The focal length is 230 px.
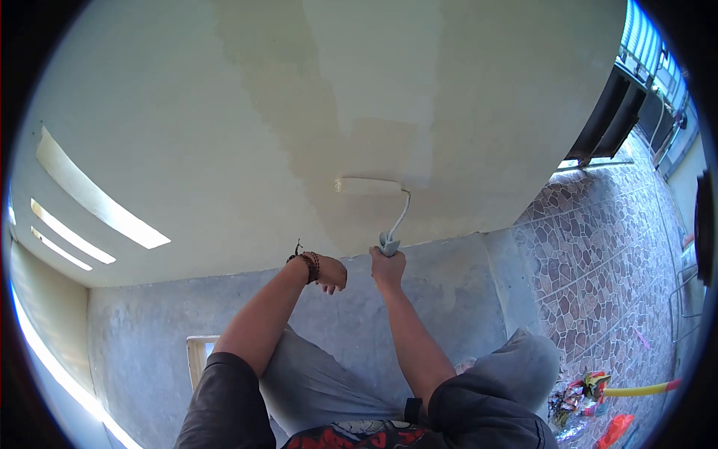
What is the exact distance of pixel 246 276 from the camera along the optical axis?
28.12 inches

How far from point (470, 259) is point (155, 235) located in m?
0.934

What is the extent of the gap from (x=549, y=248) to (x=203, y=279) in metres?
1.345

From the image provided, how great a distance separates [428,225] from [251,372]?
1.713 feet

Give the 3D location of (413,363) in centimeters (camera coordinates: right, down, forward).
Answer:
(9.0, 23.3, 33.9)

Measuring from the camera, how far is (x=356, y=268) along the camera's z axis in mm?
696

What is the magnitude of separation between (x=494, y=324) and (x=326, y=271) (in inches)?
21.14

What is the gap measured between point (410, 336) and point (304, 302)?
0.400 m

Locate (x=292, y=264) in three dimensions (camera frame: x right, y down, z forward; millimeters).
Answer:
(-109, 58, 354)

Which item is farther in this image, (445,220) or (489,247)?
(489,247)

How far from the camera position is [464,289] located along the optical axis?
0.629 metres

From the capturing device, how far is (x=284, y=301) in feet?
1.048

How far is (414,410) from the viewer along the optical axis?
27.3 cm

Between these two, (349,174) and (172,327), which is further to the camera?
(172,327)

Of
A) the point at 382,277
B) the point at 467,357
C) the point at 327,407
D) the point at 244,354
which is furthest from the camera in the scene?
the point at 467,357

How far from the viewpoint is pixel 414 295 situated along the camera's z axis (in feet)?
2.121

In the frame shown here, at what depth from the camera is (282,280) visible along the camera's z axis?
1.073 ft

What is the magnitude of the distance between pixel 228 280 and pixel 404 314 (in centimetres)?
63.5

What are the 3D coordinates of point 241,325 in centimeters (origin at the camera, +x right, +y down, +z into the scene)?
(-15.7, 12.9, 25.3)

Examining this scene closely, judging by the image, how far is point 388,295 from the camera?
42.8cm

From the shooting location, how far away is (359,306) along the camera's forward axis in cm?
64.7

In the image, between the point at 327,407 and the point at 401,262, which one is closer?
the point at 327,407

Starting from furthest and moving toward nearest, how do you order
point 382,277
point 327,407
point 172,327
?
point 172,327
point 382,277
point 327,407
